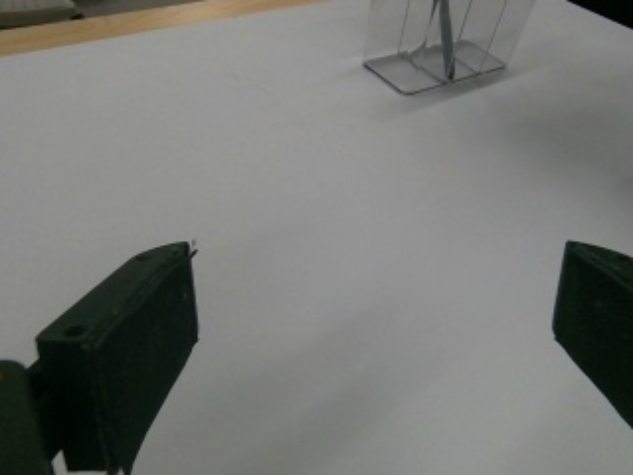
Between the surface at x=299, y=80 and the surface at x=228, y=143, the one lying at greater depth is the surface at x=299, y=80.
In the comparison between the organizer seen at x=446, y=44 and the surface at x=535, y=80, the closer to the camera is the organizer seen at x=446, y=44.
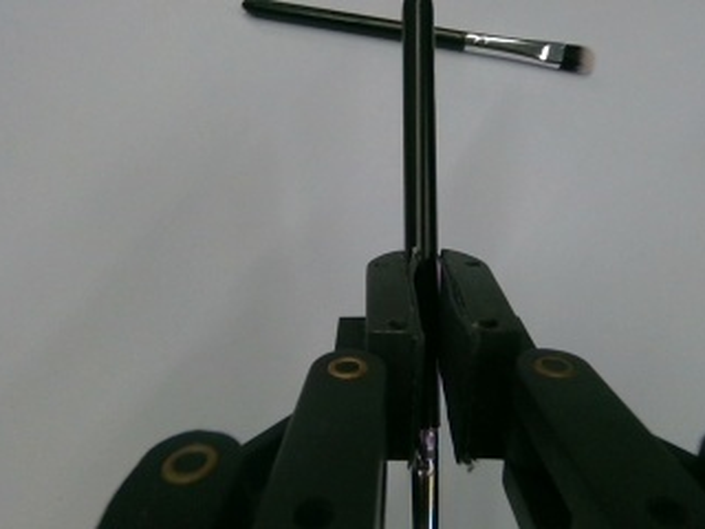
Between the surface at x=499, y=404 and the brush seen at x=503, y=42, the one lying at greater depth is the brush seen at x=503, y=42.
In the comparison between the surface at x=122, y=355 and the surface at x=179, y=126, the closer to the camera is the surface at x=122, y=355.
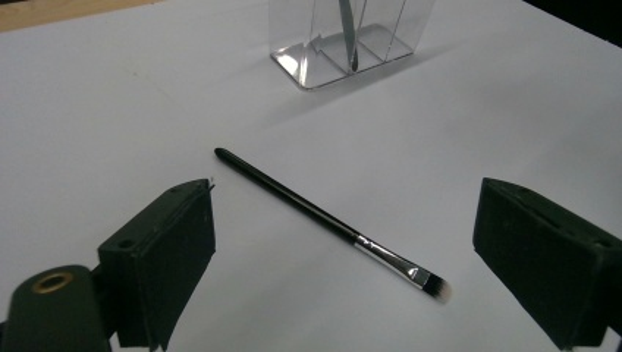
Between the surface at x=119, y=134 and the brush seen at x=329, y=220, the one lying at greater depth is the surface at x=119, y=134.
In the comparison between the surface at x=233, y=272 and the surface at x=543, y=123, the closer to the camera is the surface at x=233, y=272.
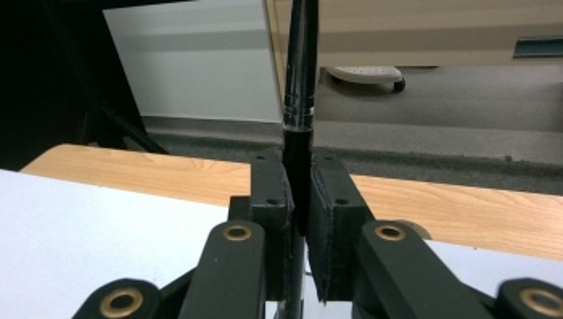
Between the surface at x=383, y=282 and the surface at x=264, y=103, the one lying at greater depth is the surface at x=264, y=103.
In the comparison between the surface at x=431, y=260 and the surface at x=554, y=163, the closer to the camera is the surface at x=431, y=260.
